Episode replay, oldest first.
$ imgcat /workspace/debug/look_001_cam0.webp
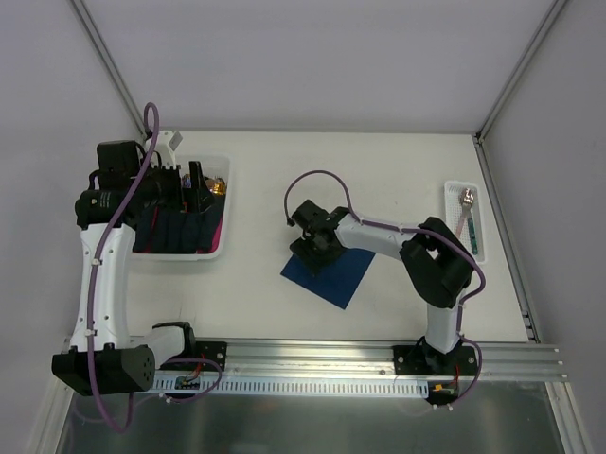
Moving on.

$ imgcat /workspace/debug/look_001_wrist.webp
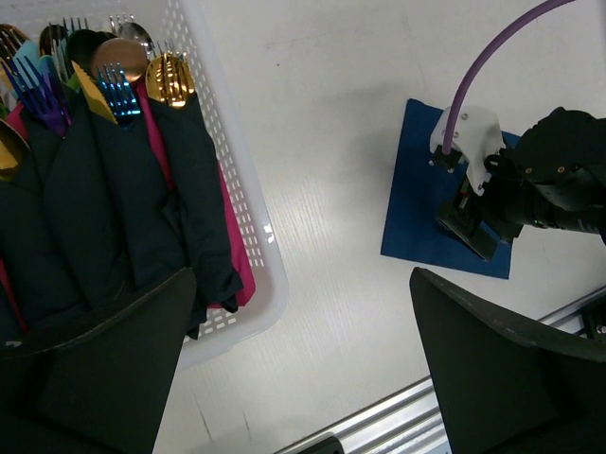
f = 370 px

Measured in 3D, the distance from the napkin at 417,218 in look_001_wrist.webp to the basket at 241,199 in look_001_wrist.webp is 24.5 centimetres.
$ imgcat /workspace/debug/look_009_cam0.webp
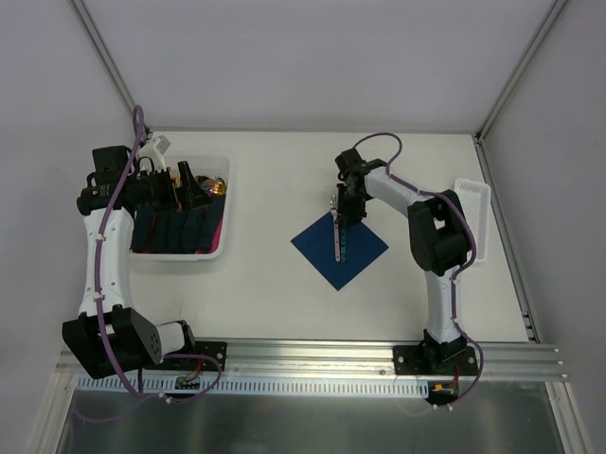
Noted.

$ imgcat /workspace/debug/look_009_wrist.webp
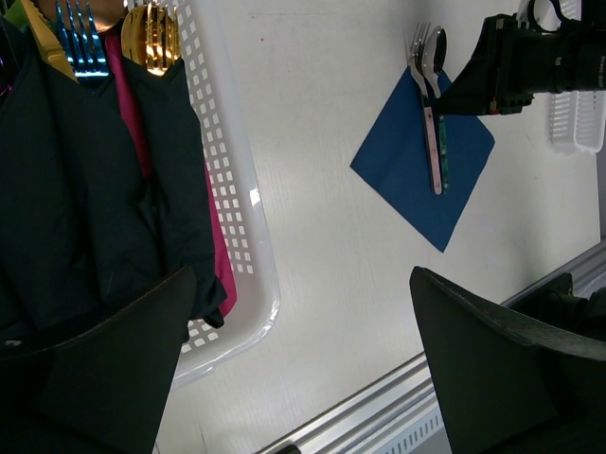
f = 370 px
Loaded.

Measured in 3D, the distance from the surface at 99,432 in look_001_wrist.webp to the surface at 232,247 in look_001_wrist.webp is 24.6 centimetres.
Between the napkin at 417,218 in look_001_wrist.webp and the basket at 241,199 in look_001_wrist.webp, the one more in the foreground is the basket.
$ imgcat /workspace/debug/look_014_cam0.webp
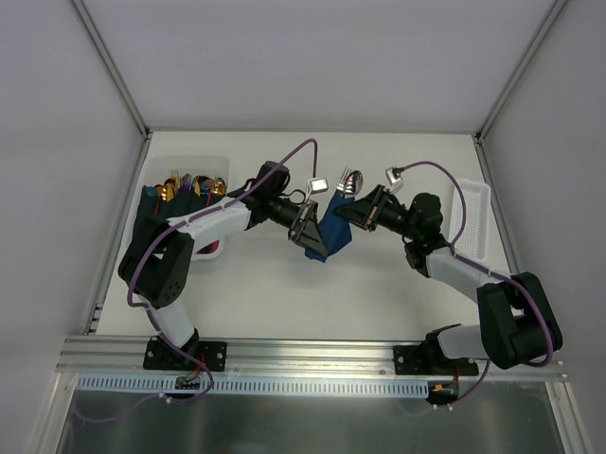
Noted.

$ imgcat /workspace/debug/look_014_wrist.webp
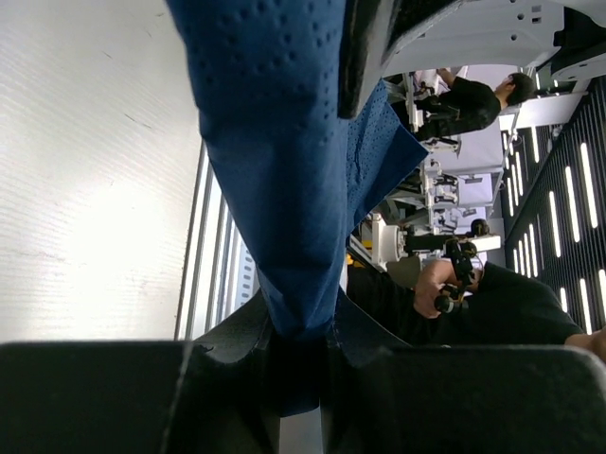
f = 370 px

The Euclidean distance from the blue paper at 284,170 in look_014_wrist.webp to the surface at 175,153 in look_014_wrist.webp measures 31.4 centimetres.
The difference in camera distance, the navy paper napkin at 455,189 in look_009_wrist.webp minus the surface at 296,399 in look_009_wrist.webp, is 10.7 centimetres.
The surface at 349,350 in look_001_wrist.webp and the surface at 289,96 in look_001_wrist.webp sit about 30.4 centimetres from each other.
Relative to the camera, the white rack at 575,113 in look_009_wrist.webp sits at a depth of 62.7 centimetres.
